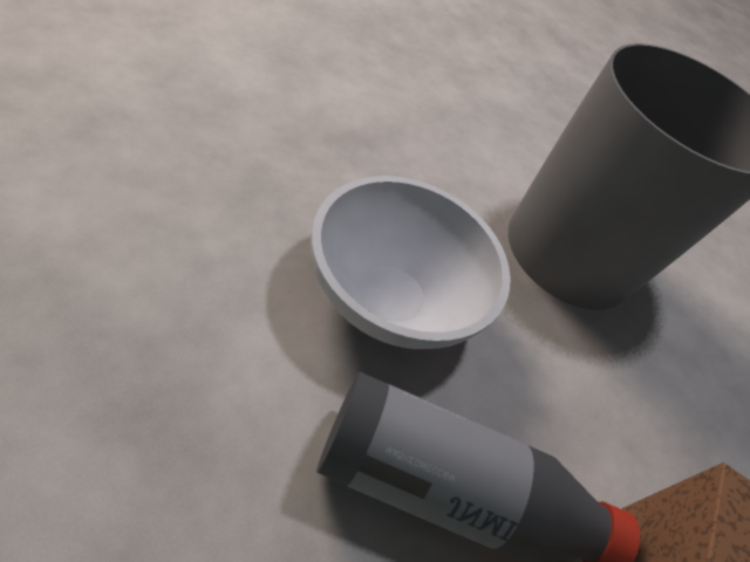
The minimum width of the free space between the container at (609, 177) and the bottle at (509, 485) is 13.6 cm.
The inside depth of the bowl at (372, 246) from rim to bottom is 4.3 cm.
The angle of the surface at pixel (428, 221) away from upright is 33°.
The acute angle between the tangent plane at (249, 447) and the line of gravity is 90°.
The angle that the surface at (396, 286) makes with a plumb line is 90°.
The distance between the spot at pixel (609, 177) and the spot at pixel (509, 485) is 18.1 cm.
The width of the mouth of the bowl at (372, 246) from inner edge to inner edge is 10.7 cm.
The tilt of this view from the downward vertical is 40°.
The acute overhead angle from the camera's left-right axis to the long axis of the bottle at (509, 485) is 18°.
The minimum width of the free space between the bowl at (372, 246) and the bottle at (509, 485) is 2.3 cm.
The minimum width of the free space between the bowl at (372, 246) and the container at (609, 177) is 4.7 cm.
